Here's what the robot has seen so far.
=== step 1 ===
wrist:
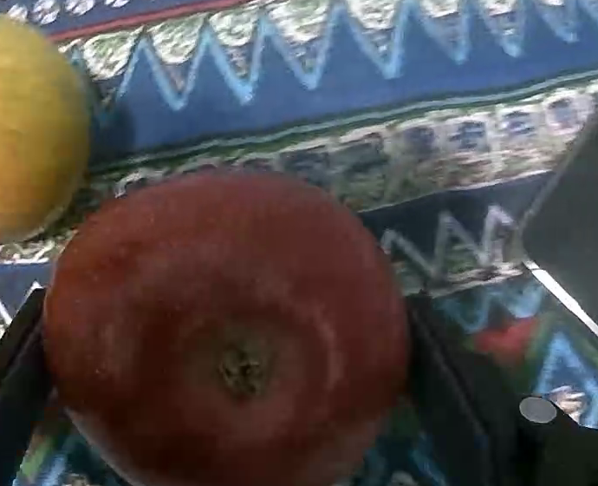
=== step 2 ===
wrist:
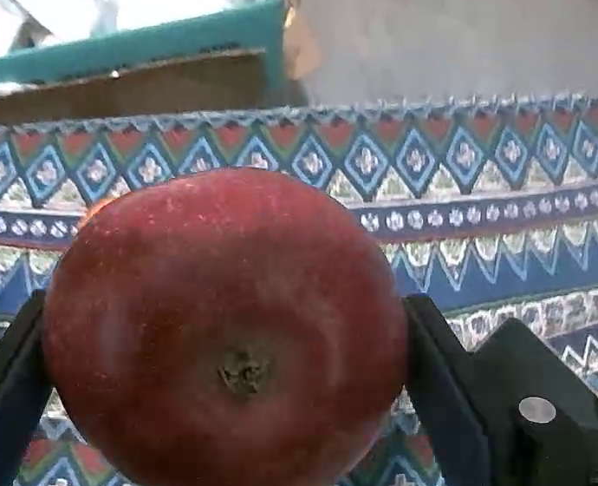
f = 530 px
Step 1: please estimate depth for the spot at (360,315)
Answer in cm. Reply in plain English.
9.3 cm.

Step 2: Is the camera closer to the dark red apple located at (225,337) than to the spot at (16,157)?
yes

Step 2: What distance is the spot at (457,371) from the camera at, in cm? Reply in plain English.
About 9.1 cm.

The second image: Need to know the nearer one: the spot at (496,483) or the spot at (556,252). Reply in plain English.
The spot at (496,483) is the nearer one.

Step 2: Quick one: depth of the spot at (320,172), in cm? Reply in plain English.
Roughly 34.6 cm from the viewpoint.

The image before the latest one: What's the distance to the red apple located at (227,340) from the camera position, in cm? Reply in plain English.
8.7 cm from the camera.

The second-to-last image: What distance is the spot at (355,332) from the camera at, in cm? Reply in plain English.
It's 9.2 cm away.

